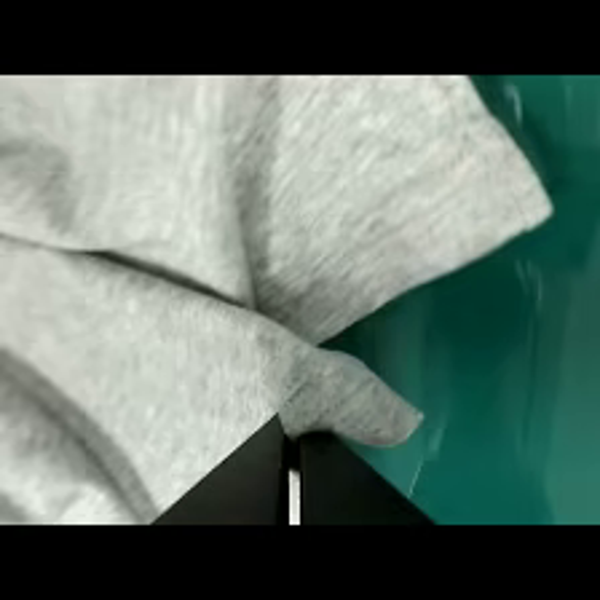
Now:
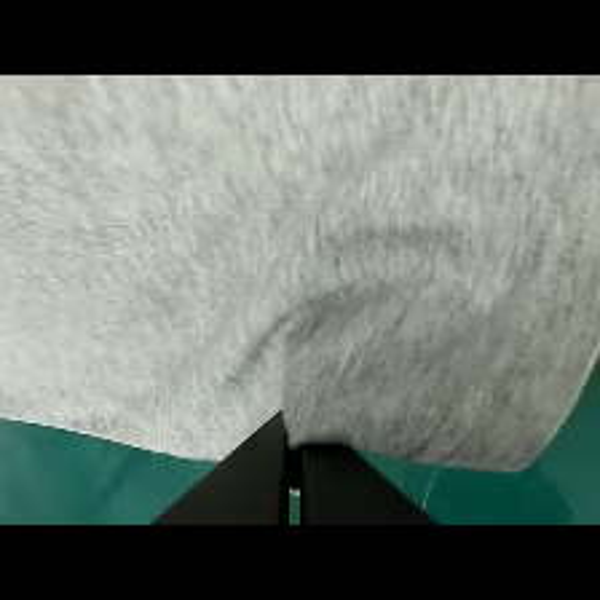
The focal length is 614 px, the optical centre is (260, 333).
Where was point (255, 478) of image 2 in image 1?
on the gripper
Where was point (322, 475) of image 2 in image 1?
on the gripper
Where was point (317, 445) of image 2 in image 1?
on the gripper
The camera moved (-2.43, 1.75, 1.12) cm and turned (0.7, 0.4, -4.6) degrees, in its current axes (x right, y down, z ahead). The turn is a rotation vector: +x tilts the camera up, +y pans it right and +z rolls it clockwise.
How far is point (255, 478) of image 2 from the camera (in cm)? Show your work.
In image 1: it moves with the camera, so can't triangulate
Depth by eye ≈ 12.3 cm
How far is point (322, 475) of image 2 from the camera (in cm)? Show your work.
In image 1: it moves with the camera, so can't triangulate
Depth by eye ≈ 12.3 cm
